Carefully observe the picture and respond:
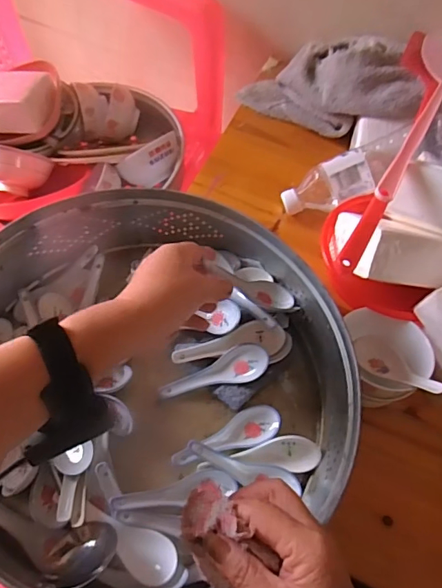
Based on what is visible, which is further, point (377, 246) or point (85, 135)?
point (85, 135)

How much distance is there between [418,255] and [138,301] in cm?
31.6

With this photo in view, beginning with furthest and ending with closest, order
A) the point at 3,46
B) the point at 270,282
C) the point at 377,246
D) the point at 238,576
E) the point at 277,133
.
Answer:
the point at 3,46 → the point at 277,133 → the point at 270,282 → the point at 377,246 → the point at 238,576

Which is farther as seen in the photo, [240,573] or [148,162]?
[148,162]

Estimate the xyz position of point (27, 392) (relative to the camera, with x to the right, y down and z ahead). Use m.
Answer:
(-0.126, 0.064, 0.302)

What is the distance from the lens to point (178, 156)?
773mm

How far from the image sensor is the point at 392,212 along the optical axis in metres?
0.579

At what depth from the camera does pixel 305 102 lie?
69.9 centimetres

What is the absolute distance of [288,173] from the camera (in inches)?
26.94

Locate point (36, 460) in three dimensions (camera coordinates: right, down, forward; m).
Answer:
(-0.137, 0.124, 0.341)

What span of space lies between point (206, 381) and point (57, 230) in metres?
0.238

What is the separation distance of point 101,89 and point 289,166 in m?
0.394

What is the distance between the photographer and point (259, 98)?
0.739 metres

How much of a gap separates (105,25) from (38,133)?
1.306 feet

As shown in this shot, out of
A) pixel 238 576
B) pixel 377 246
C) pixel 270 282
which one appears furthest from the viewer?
pixel 270 282

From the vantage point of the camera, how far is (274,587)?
29.7 centimetres

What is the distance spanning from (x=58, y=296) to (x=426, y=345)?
1.344 ft

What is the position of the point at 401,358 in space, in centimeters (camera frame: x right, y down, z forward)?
(19.1, 6.9, 51.1)

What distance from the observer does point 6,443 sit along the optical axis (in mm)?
301

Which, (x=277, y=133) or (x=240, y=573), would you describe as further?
(x=277, y=133)

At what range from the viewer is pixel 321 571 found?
29.2 centimetres

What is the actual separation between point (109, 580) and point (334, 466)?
0.224 metres

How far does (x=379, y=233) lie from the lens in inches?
19.35
